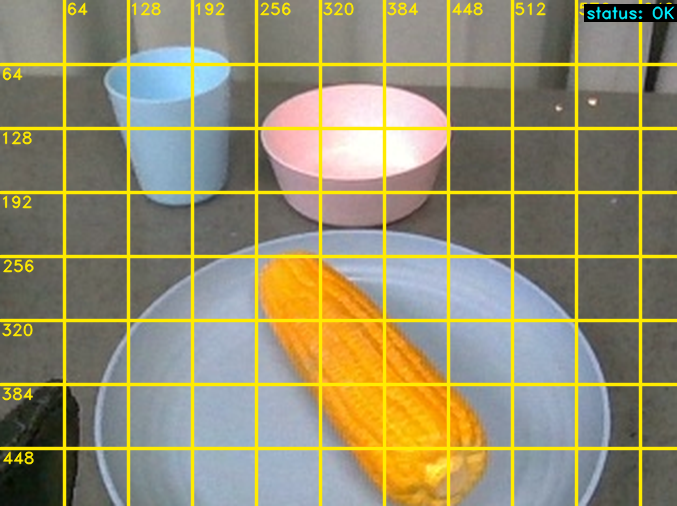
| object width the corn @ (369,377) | 4.7 centimetres |
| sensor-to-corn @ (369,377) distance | 35.9 centimetres |
